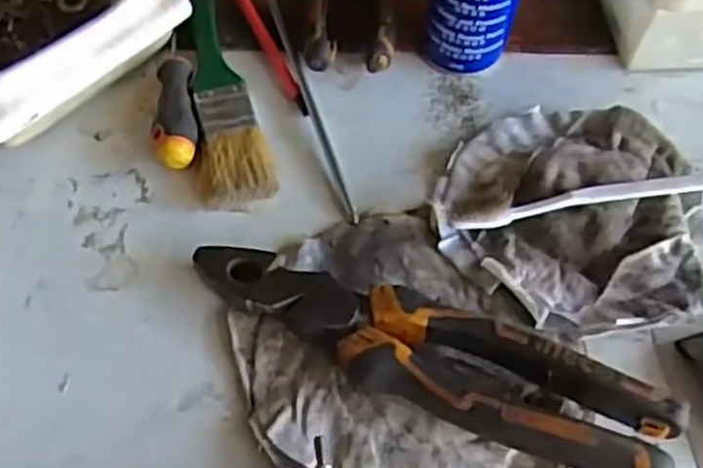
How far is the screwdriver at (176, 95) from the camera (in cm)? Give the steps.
Opposite edges: (174, 33), (174, 169)
Real size across the line of sight ≈ 8.1 cm
Apparent size = 169 - 33 = 136 px
Focal length ≈ 770 px
Depth = focal length · real size / apparent size = 770 · 8.1 / 136 = 45.9 cm
